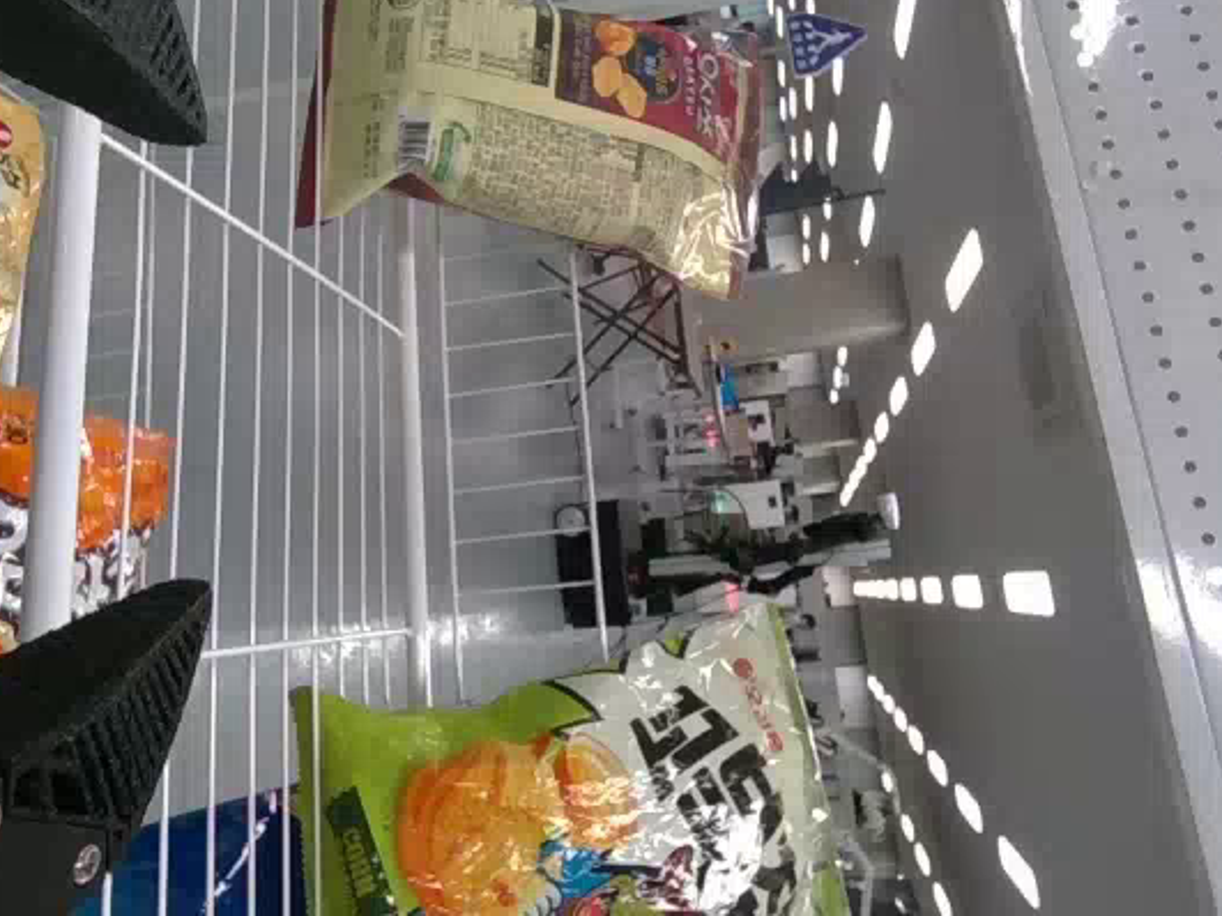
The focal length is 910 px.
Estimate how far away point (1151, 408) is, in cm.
40.8
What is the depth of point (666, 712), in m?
0.402
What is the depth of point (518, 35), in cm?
44.2
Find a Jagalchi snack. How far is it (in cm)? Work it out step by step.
Pixel: (643, 783)
Opposite edges: (304, 852), (816, 757)
Apparent span = sqrt((816 - 304)^2 + (852 - 757)^2) = 521 px
Actual span ≈ 22.7 cm
Distance = focal length * actual span / apparent span = 910 * 22.7 / 521 = 39.6 cm
